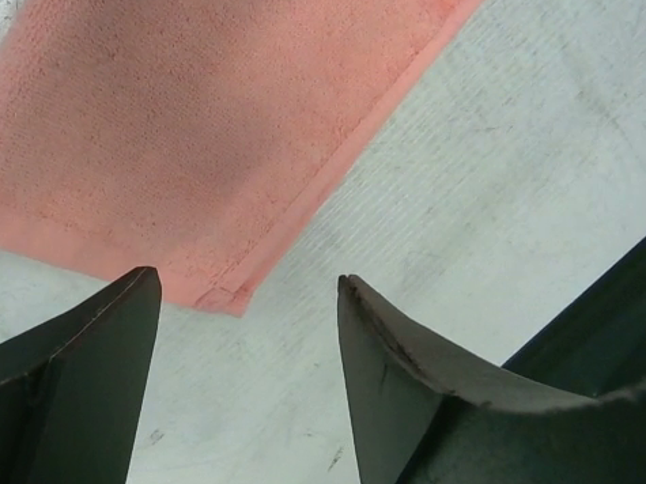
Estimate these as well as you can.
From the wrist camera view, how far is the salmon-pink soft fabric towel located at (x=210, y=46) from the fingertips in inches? 3.3 inches
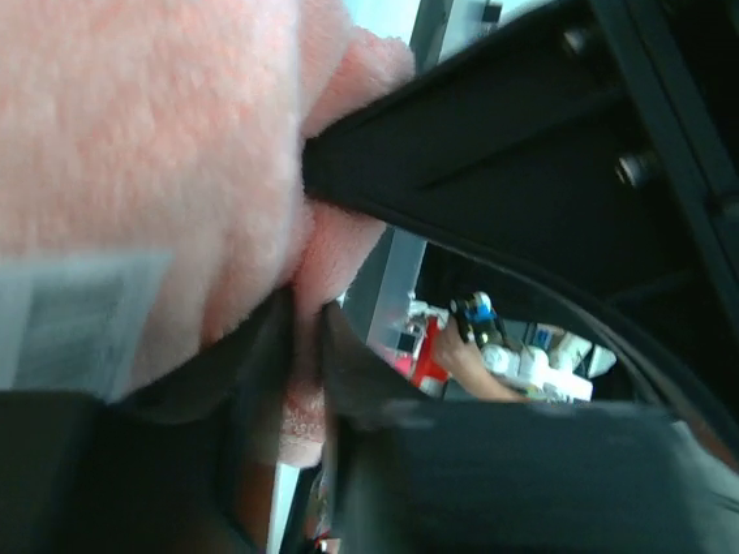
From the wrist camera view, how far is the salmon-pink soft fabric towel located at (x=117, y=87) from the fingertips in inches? 3.3 inches
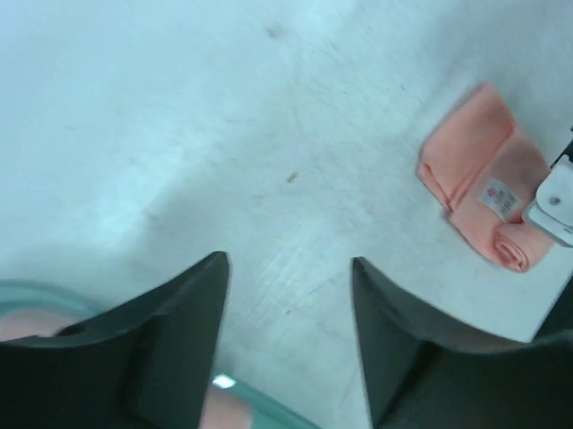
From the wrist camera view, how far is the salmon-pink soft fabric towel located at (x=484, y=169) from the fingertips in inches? 13.3 inches
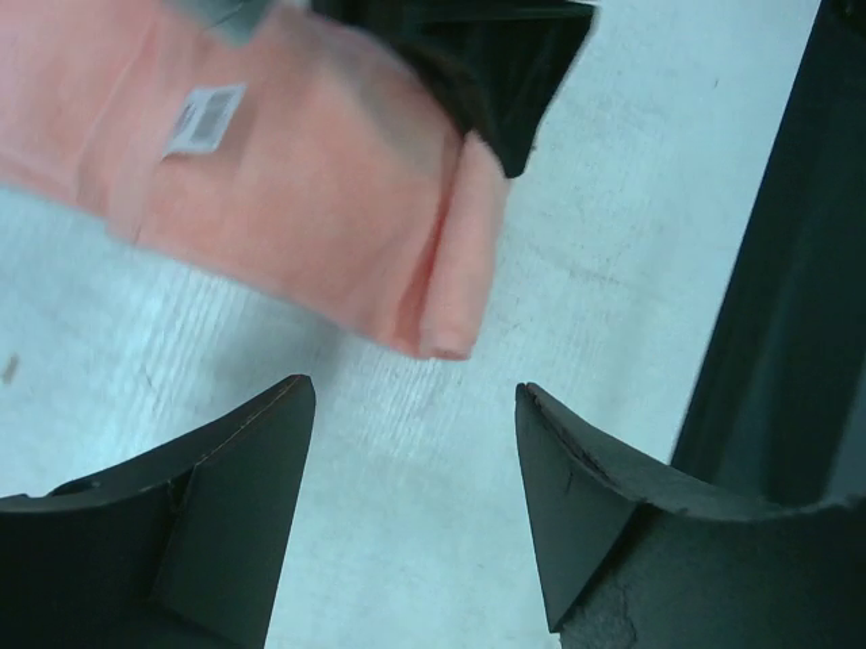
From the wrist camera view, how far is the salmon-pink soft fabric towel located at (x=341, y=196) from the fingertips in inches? 5.0 inches
